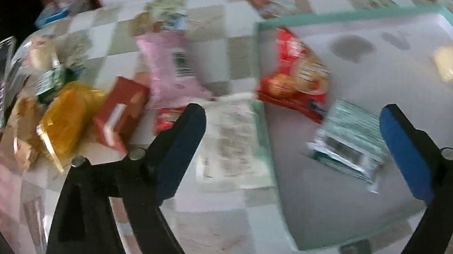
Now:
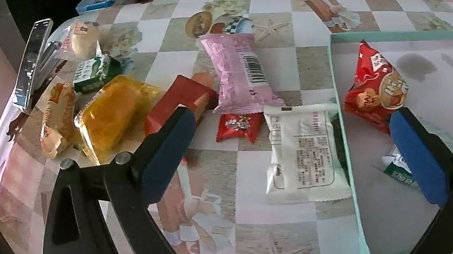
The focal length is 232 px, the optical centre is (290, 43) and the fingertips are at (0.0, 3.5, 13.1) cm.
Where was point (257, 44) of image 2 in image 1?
[190, 39]
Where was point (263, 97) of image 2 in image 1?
[190, 90]
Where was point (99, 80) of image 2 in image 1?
[57, 89]
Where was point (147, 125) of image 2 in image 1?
[96, 126]
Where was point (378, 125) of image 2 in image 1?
[301, 111]
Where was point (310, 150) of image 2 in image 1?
[233, 139]
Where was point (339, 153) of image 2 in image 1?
[259, 140]
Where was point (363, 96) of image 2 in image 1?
[275, 83]
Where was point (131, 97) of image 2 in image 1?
[81, 101]
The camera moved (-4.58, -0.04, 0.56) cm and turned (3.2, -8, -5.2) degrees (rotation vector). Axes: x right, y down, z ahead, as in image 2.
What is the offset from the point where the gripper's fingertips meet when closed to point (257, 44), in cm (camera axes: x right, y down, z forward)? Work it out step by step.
Same point in image 1: (190, 39)
Lens distortion: too large to triangulate
Depth by eye ~ 29.0 cm
Right of the camera = (x - centre x) * depth / focal length = (257 - 290) * 29.0 / 232 = -4.1 cm
Down from the camera = (y - centre y) * depth / focal length = (44 - 43) * 29.0 / 232 = 0.1 cm
Offset = (right, down, depth) - fingertips = (-4.1, 0.1, 29.0) - (0.0, 3.5, 13.1) = (-4.1, -3.4, 15.9) cm
Between the fingers? no
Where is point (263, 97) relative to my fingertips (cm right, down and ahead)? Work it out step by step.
Same point in image 1: (190, 90)
Lens distortion: too large to triangulate
Depth by eye ~ 20.8 cm
Right of the camera ~ -2.6 cm
Down from the camera ~ 5.0 cm
Offset = (right, down, depth) - fingertips = (-2.6, 5.0, 20.8) - (0.0, 3.5, 13.1) = (-2.6, 1.5, 7.7) cm
Between the fingers? no
